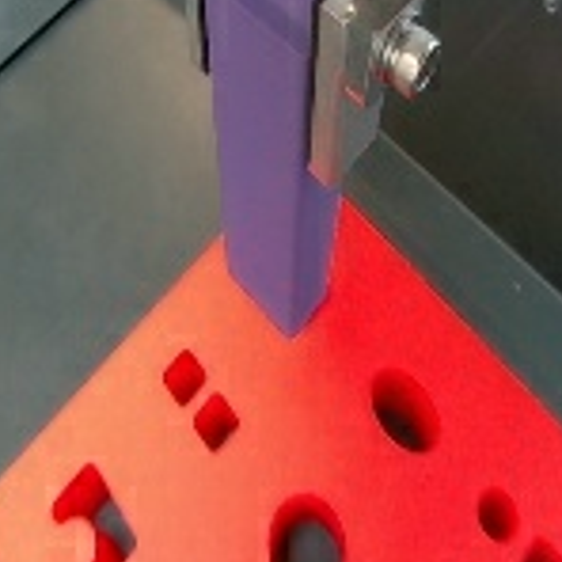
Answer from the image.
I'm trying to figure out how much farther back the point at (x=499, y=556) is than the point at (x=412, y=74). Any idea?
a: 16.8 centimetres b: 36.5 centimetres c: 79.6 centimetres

a

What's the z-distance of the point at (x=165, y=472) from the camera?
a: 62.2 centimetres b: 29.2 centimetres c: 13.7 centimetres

b

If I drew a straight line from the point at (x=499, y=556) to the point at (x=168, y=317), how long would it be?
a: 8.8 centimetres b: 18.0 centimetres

b

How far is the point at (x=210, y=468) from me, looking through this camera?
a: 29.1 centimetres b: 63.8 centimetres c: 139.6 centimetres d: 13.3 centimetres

a

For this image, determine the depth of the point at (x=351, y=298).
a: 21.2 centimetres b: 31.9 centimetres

b

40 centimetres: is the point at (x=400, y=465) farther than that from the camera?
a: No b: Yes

a

